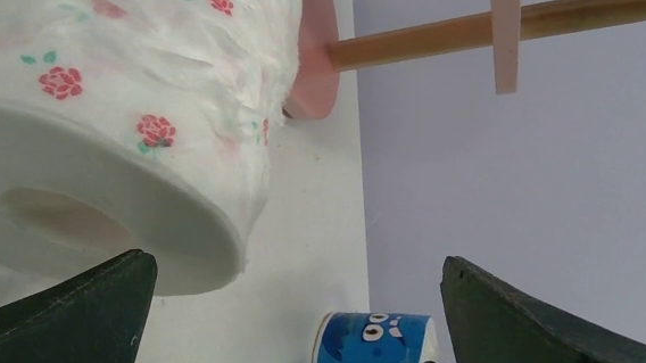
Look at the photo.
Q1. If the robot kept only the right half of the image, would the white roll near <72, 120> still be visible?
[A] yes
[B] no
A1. B

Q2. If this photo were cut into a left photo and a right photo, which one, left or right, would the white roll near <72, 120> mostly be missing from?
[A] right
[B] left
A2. A

